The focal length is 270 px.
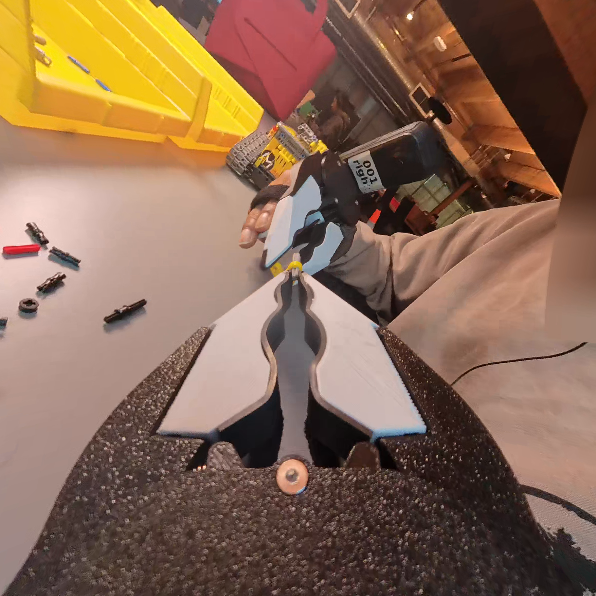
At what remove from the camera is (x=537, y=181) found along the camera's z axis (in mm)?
4967

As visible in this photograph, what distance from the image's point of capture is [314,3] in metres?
0.795

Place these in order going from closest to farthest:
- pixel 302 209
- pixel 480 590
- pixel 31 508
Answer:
pixel 480 590 → pixel 31 508 → pixel 302 209

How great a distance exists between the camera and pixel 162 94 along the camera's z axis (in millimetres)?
364

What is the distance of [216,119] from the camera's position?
553 millimetres

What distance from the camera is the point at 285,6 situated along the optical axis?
2.585ft

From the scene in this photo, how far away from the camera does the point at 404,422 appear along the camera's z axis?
0.214ft

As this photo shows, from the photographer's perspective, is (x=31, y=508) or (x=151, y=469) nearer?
(x=151, y=469)

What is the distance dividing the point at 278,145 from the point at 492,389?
47.6 centimetres

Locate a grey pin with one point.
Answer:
[294, 267]

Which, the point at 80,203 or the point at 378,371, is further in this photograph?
the point at 80,203

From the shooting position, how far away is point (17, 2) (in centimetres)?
17.6

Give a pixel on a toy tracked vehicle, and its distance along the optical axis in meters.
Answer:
(274,150), 0.494 meters

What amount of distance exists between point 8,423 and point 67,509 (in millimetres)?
103

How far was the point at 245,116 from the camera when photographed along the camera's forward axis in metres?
0.549

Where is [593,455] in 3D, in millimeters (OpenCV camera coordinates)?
(190, 101, 171)

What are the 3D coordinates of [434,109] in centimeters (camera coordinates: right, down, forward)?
(170.6, -232.6, 342.4)

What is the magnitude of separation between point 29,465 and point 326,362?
0.131m

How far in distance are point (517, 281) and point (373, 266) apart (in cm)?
19.4
